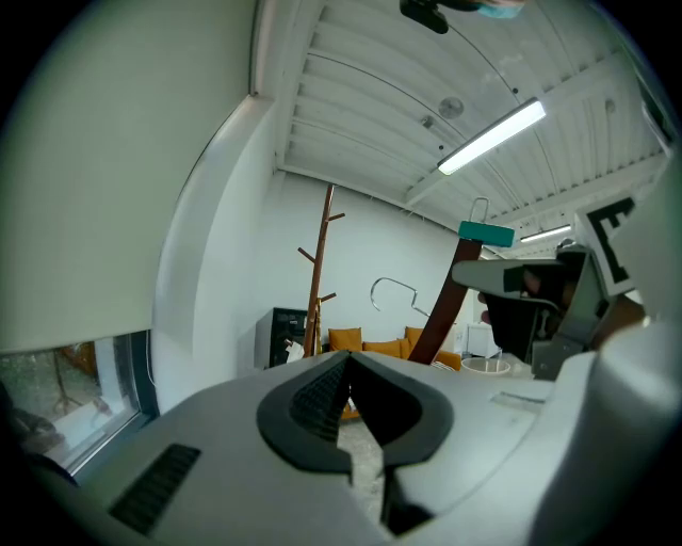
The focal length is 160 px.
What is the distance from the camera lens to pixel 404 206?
2408mm

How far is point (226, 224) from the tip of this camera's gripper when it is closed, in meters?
1.051

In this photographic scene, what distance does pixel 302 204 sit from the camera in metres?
1.976

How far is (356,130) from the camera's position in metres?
1.438

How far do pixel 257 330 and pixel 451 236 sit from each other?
3.750 metres

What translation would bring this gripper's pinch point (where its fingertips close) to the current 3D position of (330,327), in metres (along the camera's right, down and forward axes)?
(-0.149, 0.604, 1.747)

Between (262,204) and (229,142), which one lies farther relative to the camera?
(262,204)

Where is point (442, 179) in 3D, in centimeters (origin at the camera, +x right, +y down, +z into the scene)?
(129.5, -121.0, 171.9)

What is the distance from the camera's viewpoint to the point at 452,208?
2.516m

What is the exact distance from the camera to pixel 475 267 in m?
0.129

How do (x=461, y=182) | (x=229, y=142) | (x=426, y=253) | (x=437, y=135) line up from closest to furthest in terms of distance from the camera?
(x=229, y=142), (x=437, y=135), (x=461, y=182), (x=426, y=253)

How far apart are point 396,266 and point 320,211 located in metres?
1.345

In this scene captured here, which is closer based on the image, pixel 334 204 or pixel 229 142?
pixel 229 142

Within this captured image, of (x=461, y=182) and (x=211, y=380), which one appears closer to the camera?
(x=211, y=380)

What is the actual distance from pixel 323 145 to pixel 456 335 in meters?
3.344

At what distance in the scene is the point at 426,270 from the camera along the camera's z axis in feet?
8.312

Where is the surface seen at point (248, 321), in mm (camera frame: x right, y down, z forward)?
(-1017, 528, 1561)

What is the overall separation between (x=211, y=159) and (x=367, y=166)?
1868 mm

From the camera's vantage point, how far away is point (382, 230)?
91.81 inches

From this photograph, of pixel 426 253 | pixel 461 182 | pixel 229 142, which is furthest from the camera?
pixel 426 253

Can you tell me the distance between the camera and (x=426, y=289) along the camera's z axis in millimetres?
2471

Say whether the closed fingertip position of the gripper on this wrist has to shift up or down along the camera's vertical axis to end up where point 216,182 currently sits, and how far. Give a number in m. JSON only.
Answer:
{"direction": "up", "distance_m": 0.537}

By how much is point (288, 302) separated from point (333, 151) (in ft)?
6.329

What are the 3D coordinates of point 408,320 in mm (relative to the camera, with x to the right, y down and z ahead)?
(985, 713, 2258)

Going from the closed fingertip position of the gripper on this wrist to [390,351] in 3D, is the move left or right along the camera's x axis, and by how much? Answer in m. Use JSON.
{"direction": "right", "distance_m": 0.599}

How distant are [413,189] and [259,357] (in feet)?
10.018

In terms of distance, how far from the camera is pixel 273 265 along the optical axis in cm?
175.7
